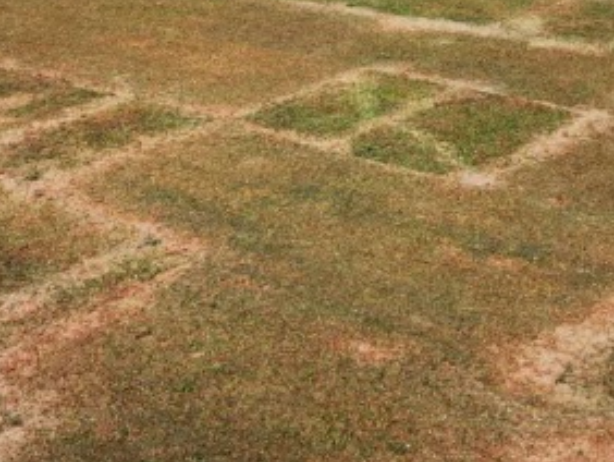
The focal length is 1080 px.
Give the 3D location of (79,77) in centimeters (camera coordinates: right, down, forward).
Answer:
(-146, -98, 679)

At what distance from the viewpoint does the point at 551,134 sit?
584 cm

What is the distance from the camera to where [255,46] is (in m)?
7.44

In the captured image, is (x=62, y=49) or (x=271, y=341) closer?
(x=271, y=341)

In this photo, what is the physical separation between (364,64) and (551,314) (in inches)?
130

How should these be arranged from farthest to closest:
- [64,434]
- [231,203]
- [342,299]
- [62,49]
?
[62,49] > [231,203] > [342,299] > [64,434]

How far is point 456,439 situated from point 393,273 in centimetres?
108

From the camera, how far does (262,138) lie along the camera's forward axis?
5783 mm

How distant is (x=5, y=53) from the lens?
7337 millimetres

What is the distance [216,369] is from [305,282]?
71 cm

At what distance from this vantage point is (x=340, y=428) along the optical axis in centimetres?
347

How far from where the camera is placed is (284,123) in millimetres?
6013

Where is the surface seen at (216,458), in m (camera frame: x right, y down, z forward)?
(-0.28, 0.68, 3.32)

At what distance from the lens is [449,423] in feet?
11.5

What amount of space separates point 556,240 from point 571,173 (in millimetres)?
787

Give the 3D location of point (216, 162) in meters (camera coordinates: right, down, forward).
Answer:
(-0.46, -0.35, 5.47)

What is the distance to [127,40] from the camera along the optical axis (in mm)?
7622

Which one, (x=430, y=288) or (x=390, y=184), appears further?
(x=390, y=184)

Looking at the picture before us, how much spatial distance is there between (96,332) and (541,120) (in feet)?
10.1

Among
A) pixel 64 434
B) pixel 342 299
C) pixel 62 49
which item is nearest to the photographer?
pixel 64 434

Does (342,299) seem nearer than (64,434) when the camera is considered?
No

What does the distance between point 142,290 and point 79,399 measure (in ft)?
2.41

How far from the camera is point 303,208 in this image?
16.3 ft
